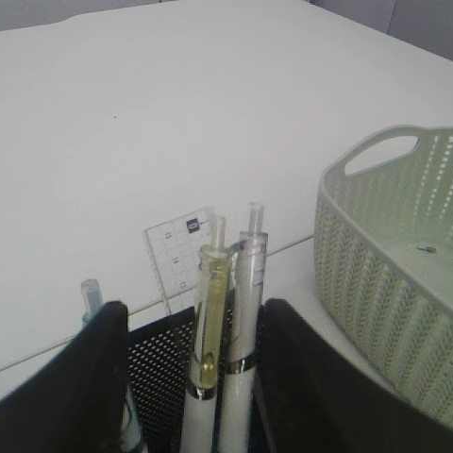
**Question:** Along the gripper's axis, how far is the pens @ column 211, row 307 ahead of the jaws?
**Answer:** 36 millimeters.

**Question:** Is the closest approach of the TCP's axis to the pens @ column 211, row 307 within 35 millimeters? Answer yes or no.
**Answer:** Yes.

